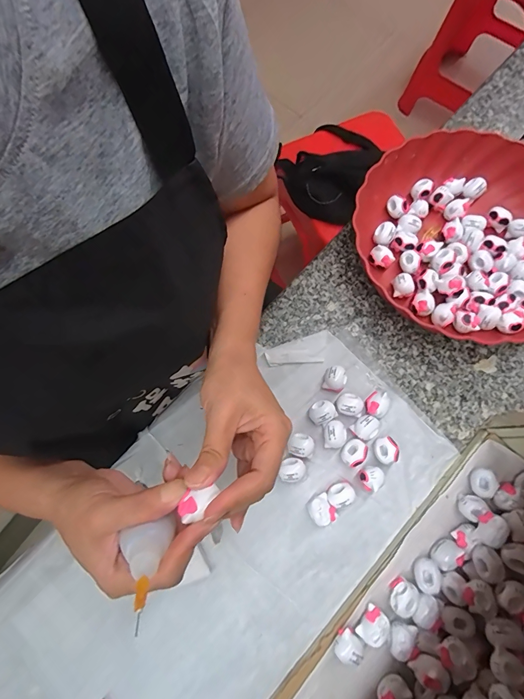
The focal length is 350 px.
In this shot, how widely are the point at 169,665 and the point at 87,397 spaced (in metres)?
0.248

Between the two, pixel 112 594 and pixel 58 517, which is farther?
pixel 58 517

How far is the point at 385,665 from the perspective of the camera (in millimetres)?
288

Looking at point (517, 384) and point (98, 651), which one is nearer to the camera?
point (98, 651)

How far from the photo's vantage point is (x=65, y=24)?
0.473 feet

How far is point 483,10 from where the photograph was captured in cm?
121.9

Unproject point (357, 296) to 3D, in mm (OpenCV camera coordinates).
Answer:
(108, -60, 393)

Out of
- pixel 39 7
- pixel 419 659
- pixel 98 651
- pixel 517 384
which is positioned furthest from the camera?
pixel 517 384

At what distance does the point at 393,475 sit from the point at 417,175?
0.342m

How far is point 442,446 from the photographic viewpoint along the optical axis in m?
0.336

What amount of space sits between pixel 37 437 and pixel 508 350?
0.439m

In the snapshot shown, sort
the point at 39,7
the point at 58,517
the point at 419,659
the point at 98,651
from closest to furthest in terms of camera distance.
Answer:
the point at 39,7 < the point at 58,517 < the point at 419,659 < the point at 98,651

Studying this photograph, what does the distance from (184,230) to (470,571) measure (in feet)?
1.142

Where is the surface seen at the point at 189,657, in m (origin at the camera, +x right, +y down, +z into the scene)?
(-0.063, 0.264, 0.301)

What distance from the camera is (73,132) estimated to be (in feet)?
0.538

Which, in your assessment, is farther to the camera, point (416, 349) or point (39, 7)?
point (416, 349)

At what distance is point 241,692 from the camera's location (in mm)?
295

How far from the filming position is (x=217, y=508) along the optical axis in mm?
195

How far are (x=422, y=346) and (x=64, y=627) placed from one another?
1.411 ft

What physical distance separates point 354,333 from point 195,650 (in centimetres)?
32.9

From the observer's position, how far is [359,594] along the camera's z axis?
0.302 meters

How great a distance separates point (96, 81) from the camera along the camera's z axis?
6.30 inches

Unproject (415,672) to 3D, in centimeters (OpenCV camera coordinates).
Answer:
(11.7, 24.6, 26.7)
